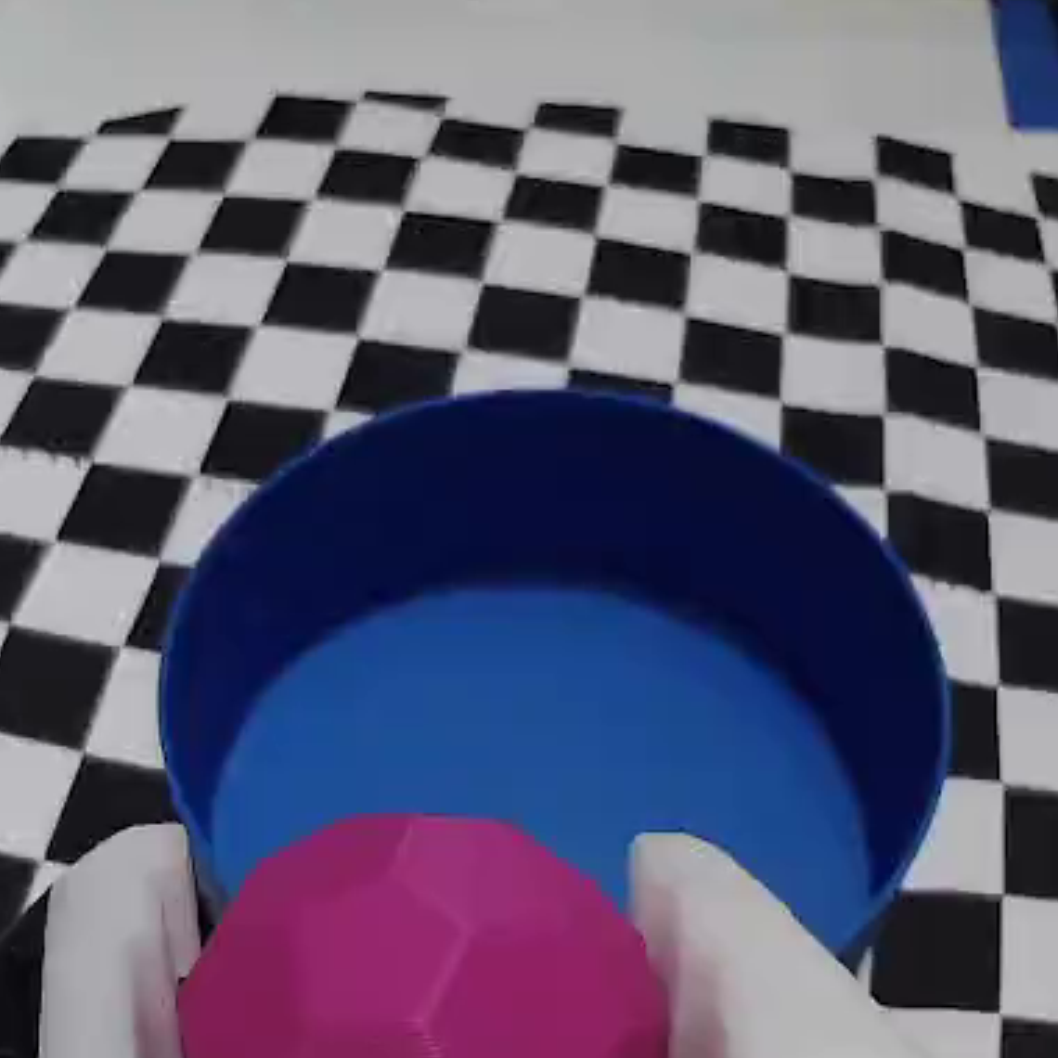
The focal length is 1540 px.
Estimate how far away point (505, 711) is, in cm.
23.5
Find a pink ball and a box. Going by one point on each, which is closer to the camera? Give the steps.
Pink ball: pixel (424, 1051), depth ~ 9.4 cm
Box: pixel (561, 636), depth ~ 24.5 cm
Depths: 9.4 < 24.5
Closer to the camera: pink ball
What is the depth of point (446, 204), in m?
0.319
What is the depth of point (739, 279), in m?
0.308
